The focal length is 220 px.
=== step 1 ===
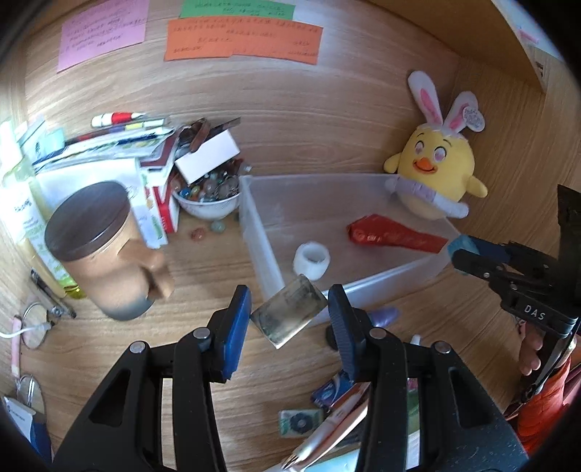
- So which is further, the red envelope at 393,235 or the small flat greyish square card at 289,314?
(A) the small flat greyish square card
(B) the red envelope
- (B) the red envelope
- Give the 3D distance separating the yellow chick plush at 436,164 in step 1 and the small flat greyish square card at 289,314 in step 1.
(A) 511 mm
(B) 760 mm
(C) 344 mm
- (C) 344 mm
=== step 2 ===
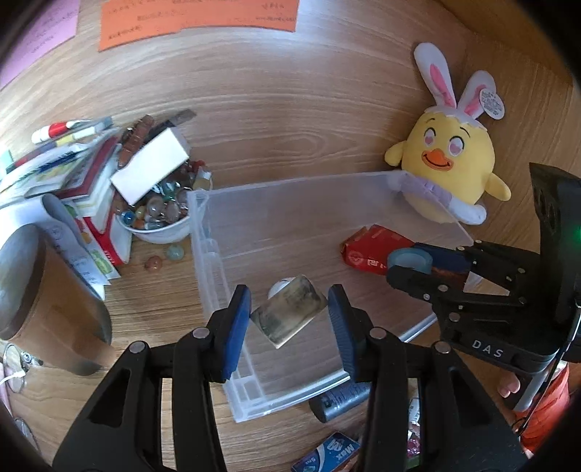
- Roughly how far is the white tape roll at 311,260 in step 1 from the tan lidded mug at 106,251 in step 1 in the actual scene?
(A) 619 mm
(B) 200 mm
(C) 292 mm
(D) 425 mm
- (B) 200 mm
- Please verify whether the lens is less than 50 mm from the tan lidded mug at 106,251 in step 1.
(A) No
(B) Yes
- (A) No
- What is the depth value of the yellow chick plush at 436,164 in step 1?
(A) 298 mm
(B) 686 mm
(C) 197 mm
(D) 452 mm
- (A) 298 mm
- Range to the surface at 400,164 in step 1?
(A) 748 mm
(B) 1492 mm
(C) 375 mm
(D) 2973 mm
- (C) 375 mm
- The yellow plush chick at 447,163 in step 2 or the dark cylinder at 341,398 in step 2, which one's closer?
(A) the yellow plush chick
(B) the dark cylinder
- (B) the dark cylinder
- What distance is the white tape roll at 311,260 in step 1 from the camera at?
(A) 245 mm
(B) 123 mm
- (A) 245 mm
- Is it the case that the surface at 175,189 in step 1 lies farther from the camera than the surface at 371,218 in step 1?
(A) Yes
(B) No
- (B) No
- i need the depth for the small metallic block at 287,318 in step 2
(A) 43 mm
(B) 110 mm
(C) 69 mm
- (B) 110 mm
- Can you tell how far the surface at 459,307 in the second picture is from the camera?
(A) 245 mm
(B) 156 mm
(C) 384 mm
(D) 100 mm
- (D) 100 mm
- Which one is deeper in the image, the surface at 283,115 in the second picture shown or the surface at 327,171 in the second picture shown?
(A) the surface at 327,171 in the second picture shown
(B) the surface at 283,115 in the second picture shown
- (A) the surface at 327,171 in the second picture shown
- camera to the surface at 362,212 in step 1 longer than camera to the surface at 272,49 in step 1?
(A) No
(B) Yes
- (B) Yes
